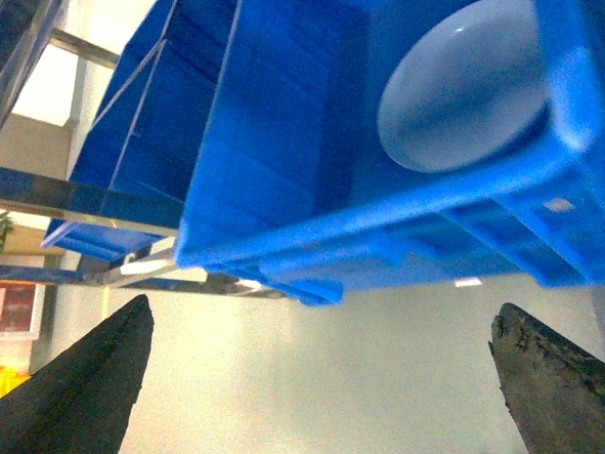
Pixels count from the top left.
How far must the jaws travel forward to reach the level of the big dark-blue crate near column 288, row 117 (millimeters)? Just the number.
421
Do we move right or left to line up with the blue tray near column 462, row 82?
right
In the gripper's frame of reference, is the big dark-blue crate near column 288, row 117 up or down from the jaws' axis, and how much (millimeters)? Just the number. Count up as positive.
-73
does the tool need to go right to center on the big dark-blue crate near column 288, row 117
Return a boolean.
False
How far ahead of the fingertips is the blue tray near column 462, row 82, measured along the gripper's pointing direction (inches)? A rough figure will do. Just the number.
14
